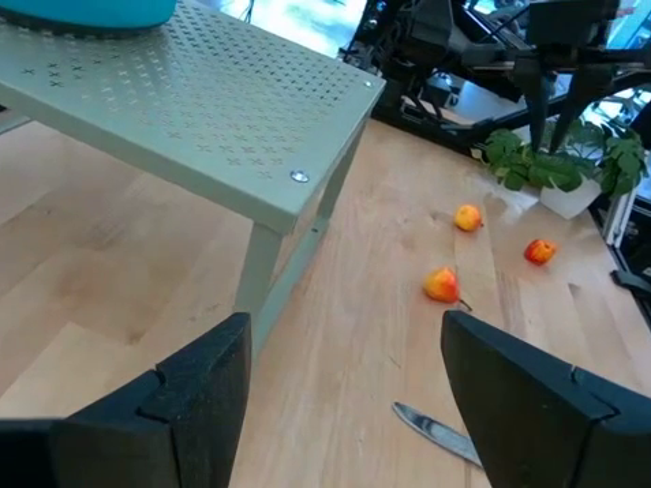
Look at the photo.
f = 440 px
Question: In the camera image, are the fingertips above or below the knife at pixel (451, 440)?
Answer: In the camera image, the fingertips are above the knife at pixel (451, 440).

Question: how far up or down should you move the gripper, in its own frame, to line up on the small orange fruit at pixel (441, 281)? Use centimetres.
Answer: You'd move 10.9 cm down.

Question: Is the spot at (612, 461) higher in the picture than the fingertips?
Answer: No.

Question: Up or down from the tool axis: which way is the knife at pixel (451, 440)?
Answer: It's down in the gripper's frame.

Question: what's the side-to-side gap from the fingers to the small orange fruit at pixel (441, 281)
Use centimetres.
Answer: 11.5 cm right, more or less.

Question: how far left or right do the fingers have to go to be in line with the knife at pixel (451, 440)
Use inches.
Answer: Should be 3.6 in right.

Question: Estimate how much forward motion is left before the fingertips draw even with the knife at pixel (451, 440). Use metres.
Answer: 0.144 m.

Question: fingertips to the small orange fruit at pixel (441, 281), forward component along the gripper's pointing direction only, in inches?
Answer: Roughly 10.8 in.

